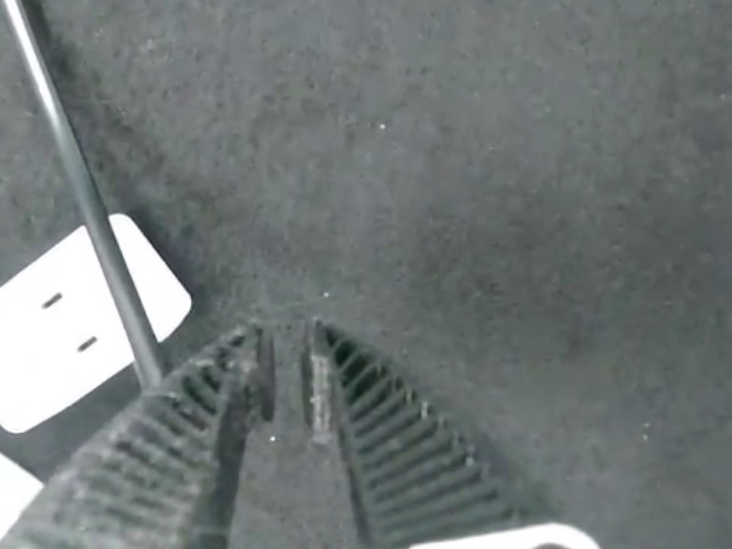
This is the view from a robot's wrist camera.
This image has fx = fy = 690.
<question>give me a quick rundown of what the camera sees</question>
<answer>Dark gripper fingers point up from the bottom over a mostly bare dark grey surface. On the left there's a white rounded piece with a thin rod passing over it. Bits of other white objects show at the bottom left corner and along the bottom edge.</answer>
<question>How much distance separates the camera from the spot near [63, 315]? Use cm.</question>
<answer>approximately 14.7 cm</answer>
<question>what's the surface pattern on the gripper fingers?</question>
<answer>They have a row of parallel ribs with gaps between them.</answer>
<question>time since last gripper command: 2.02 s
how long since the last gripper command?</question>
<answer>2.02 s</answer>
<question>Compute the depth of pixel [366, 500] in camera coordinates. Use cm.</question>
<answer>approximately 8.9 cm</answer>
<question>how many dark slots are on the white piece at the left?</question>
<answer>Two slots</answer>
